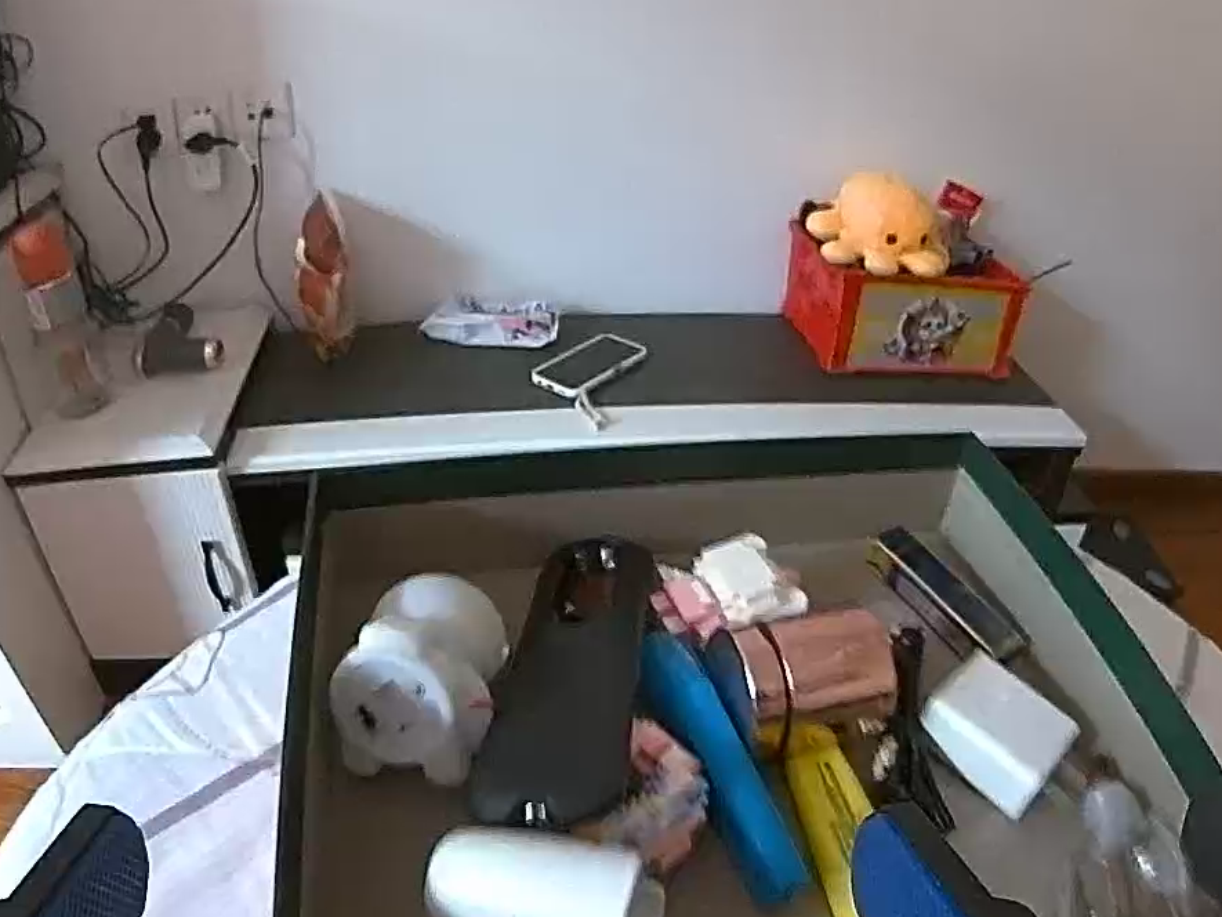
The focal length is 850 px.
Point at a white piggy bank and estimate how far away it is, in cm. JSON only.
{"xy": [408, 680], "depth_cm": 24.4}
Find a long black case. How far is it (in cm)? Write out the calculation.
Position in the image: (561, 688)
Edge pixels: (502, 674), (642, 692)
Size in pixels = √((642 - 502)² + (692 - 674)²) = 141 px
Real size ≈ 4.5 cm
Distance = focal length × real size / size in pixels = 850 × 4.5 / 141 = 27.1 cm
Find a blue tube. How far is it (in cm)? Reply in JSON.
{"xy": [721, 763], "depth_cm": 24.4}
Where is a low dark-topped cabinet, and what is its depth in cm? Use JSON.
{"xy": [651, 377], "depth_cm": 109.1}
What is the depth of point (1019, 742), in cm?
24.0
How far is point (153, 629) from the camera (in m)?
1.13
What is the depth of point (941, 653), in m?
0.30
